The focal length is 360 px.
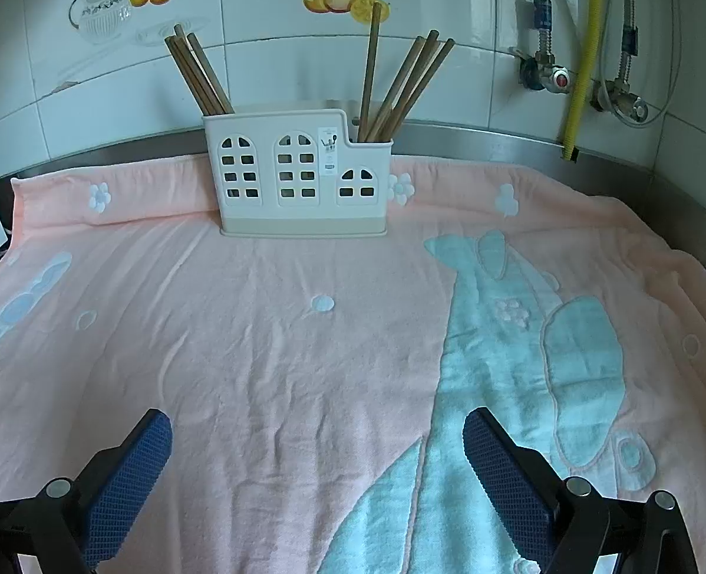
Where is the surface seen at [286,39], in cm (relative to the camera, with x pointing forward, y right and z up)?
(35.3, -6.9, 29.5)

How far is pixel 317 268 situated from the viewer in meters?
0.351

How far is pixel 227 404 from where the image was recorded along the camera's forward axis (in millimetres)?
220

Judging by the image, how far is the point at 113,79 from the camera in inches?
13.91

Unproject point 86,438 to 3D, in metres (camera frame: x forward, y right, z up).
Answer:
(0.182, -0.180, -0.102)

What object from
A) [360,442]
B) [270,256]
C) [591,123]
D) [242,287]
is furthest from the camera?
[591,123]

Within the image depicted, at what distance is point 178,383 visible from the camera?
0.230 meters

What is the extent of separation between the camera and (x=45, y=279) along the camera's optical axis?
331 mm

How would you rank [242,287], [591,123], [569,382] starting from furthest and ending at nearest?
[591,123]
[242,287]
[569,382]

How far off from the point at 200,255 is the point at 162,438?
30.7 cm

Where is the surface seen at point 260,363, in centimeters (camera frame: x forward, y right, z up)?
(25.0, -6.6, -5.5)

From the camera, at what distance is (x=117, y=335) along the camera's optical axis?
263 millimetres

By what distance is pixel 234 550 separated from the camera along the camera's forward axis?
14.3 centimetres

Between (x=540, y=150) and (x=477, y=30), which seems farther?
(x=540, y=150)

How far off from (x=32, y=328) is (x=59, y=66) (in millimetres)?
387

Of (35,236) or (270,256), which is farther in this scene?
(35,236)

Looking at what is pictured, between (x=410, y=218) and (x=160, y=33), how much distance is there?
1.329 feet

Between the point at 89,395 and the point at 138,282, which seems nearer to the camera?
the point at 89,395

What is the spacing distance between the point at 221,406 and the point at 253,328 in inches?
3.04

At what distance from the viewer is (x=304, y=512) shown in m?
0.166

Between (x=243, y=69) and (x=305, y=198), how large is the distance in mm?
193

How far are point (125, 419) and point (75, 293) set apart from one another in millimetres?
200

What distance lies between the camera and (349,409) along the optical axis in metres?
0.224
